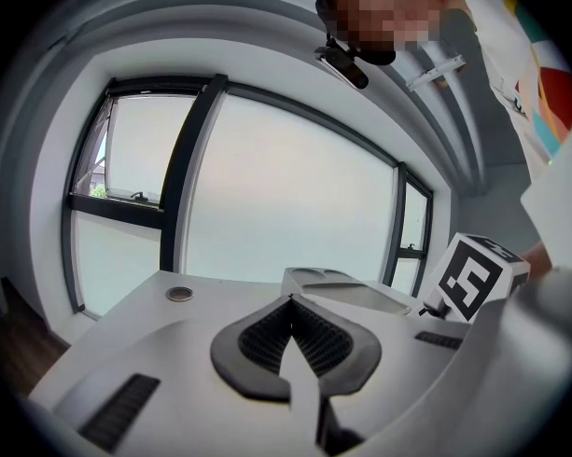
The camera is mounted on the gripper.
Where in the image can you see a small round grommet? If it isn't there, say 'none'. (178, 293)
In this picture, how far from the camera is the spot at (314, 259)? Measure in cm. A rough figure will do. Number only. 90
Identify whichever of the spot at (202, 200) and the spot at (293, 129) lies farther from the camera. spot at (293, 129)
